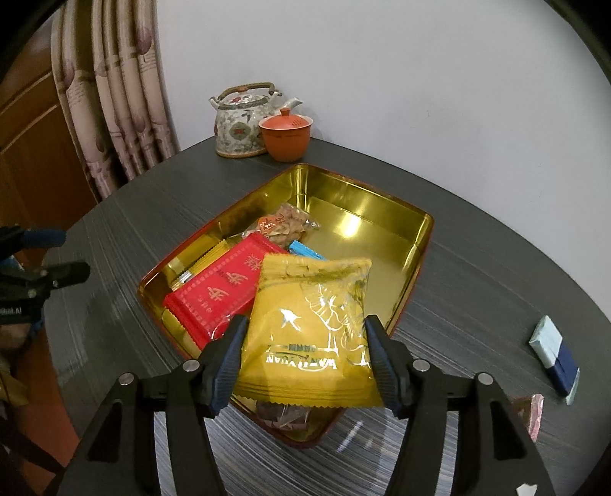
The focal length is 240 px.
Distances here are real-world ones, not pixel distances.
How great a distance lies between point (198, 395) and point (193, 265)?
0.160 meters

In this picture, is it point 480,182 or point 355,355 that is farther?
point 480,182

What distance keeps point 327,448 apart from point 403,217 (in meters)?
0.231

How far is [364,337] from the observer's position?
10.1 cm

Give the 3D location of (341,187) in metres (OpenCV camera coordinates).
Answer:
(0.044, -0.083, 0.266)

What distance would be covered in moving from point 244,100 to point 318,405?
0.435 metres

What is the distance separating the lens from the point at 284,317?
0.349 ft

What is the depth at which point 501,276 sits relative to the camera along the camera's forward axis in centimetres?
22.3

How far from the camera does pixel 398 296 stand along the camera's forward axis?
0.209 metres

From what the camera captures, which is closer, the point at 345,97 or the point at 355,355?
the point at 355,355

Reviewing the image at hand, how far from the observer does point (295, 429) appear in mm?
106

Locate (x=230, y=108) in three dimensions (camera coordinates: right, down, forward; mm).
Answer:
(-128, -261, 336)

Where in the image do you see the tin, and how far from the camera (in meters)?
[416,244], 0.245 meters

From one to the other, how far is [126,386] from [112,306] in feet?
0.672

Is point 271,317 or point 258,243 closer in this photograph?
point 271,317

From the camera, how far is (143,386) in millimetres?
62

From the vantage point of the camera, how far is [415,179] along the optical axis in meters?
0.357

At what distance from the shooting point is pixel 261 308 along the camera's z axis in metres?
0.110
